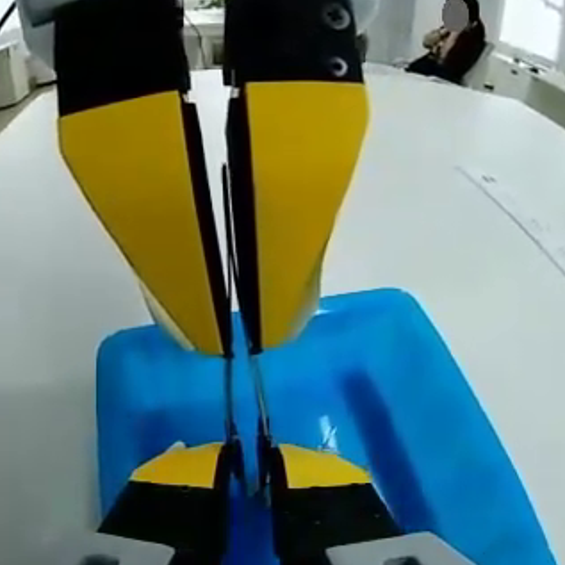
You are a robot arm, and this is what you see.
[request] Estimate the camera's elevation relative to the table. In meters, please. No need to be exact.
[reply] 0.16 m
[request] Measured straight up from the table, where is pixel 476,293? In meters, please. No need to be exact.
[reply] 0.00 m
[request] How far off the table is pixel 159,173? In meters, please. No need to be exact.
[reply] 0.13 m
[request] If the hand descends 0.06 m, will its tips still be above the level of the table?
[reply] no
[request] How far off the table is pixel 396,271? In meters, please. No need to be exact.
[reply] 0.00 m
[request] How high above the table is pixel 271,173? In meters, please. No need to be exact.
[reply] 0.13 m
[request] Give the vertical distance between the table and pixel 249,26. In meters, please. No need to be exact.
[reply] 0.15 m
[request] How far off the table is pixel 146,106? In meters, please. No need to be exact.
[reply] 0.14 m
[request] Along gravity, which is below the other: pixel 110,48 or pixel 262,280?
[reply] pixel 262,280
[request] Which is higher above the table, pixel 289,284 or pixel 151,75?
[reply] pixel 151,75
